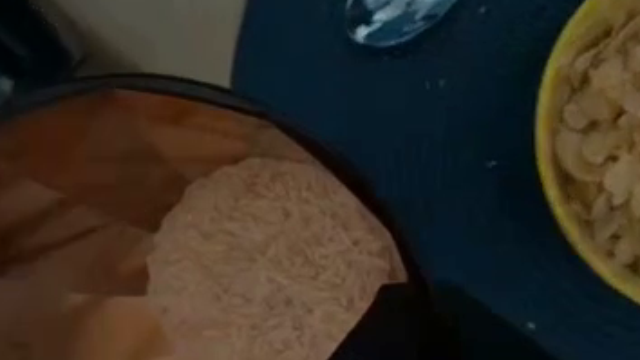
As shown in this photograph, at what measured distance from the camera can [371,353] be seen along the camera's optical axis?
7.3 cm

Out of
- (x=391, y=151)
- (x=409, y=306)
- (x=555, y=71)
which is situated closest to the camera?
(x=409, y=306)

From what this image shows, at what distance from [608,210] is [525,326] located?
6.8cm

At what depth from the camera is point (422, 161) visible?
9.42 inches

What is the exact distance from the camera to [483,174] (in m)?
0.232

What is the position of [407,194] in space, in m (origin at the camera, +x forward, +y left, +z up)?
(0.241, -0.037, -0.006)

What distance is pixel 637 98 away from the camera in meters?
0.177

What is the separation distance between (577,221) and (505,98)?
69mm

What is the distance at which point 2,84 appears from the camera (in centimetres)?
20.3

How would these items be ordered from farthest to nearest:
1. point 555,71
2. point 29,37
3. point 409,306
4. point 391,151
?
point 391,151 > point 29,37 > point 555,71 > point 409,306

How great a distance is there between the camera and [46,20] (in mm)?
213

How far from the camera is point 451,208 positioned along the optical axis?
9.28 inches

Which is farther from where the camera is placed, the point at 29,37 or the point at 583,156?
the point at 29,37

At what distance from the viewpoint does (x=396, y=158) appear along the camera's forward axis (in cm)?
24.2

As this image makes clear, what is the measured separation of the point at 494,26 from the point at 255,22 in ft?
0.333

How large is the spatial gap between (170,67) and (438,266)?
0.490ft

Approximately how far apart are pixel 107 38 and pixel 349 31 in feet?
0.395

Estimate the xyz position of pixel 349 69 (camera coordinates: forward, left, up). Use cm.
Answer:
(24.8, -1.3, 4.6)

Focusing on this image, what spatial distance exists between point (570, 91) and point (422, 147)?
6.7 cm

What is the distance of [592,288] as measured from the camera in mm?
220

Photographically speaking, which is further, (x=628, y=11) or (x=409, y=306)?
(x=628, y=11)

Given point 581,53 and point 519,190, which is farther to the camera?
point 519,190

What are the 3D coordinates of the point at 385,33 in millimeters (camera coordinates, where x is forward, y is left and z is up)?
(229, -26, 57)
